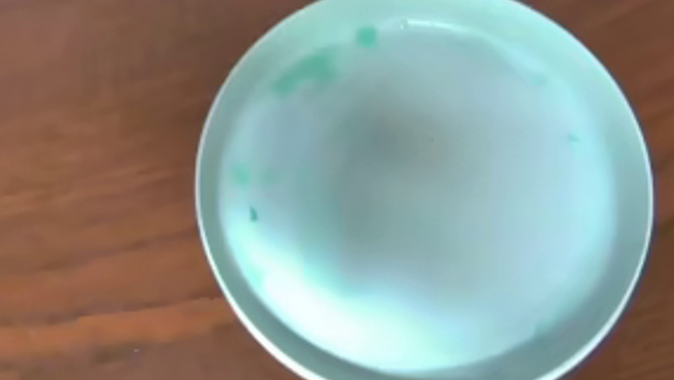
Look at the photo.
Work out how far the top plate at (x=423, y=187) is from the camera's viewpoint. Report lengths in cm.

Maybe 34.6 cm.

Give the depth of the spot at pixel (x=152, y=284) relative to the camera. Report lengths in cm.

The spot at pixel (x=152, y=284) sits about 33.5 cm away.

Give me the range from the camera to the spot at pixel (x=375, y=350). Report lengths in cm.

The depth is 31.8 cm.

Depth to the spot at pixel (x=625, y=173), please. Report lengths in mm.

Close to 343 mm.

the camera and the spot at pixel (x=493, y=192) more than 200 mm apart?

yep

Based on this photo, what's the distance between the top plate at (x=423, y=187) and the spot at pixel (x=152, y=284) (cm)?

Looks like 12.8 cm.

